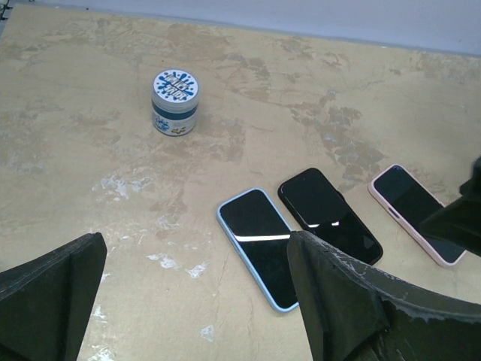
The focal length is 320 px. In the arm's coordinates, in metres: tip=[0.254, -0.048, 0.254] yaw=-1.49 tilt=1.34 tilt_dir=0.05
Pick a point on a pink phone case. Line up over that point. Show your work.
Pink phone case: pixel (403, 225)
Going straight down, the gripper lands at: (179, 311)
Error right in the picture ≈ 0.306 m
Error up in the picture ≈ 0.117 m
Picture right, in the arm's axes = (cos(yaw), sin(yaw)) = (cos(-1.49), sin(-1.49)) = (0.081, -0.997)
Picture up, in the arm's axes = (-sin(yaw), cos(yaw)) = (0.997, 0.081)
Move = error right × picture right + error up × picture up = 0.306 × (0.081, -0.997) + 0.117 × (0.997, 0.081) = (0.141, -0.296) m
New position = tip + move = (0.254, -0.048) + (0.141, -0.296) = (0.395, -0.344) m
Length of the move = √(0.141² + (-0.296)²) = 0.328 m
Already lined up (within 0.02 m)? 0.328 ≥ 0.02, so no
